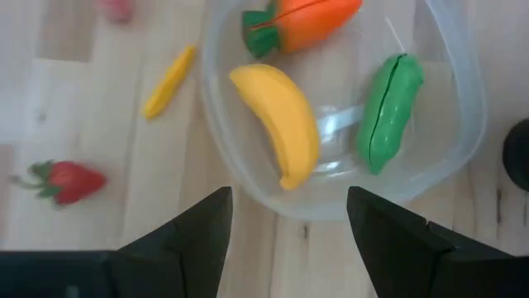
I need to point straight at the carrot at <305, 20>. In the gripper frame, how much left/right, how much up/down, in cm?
right by 1.6 centimeters, then up by 7.5 centimeters
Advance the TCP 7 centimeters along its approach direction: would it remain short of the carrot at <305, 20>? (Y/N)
Y
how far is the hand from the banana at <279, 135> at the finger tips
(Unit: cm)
about 7.8 centimeters
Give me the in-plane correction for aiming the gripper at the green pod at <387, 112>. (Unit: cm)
right by 7.3 centimeters, then up by 1.7 centimeters
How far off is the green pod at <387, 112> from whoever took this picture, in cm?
about 18.2 centimeters
